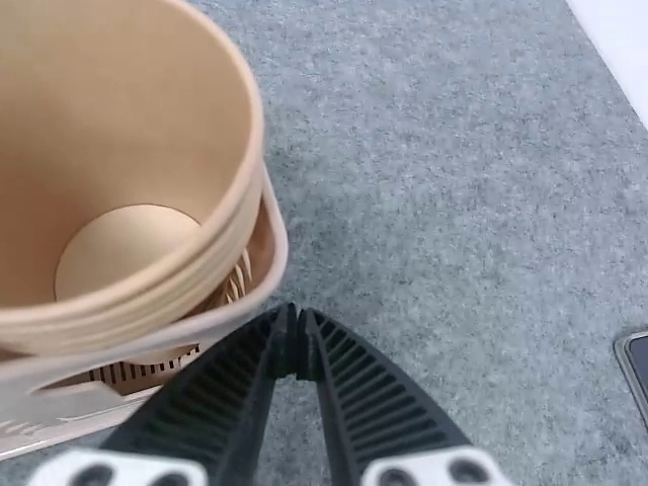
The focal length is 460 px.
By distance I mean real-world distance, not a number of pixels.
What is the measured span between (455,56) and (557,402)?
0.915 feet

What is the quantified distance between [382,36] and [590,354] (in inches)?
11.20

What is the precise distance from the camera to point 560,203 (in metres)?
0.350

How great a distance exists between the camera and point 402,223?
31.2 cm

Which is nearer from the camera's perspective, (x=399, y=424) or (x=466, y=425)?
(x=399, y=424)

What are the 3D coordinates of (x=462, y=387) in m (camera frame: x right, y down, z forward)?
(0.085, 0.087, 0.274)

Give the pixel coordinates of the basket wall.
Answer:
(271, 248)

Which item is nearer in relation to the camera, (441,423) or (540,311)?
(441,423)

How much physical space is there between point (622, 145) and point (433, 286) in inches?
9.21

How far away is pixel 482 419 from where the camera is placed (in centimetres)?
26.9

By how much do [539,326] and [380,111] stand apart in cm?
18.8

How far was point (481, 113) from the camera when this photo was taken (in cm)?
37.0

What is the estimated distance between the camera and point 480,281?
1.007 ft

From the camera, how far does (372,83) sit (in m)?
0.357

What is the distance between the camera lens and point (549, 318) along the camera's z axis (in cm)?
30.7

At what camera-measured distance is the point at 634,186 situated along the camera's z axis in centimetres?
37.5

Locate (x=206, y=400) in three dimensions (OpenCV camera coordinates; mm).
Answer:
(-23, 32, 92)

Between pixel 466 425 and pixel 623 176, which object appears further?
pixel 623 176
